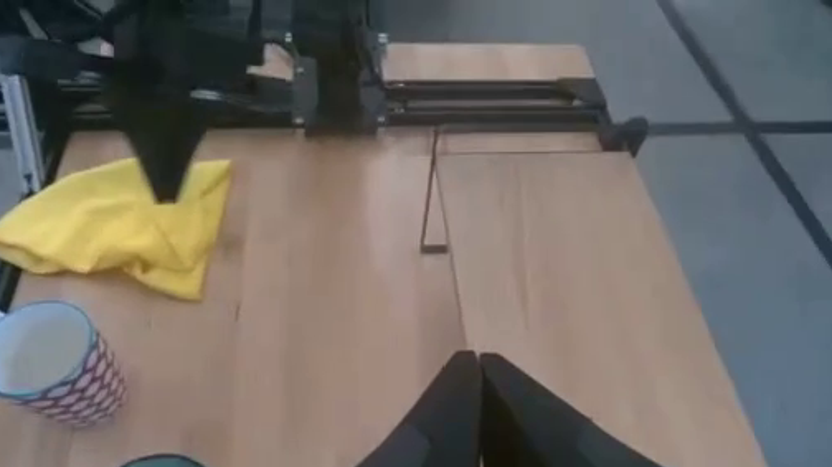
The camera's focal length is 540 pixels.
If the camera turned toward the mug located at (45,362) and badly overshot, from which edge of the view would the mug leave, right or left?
right
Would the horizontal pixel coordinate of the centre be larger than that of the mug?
yes
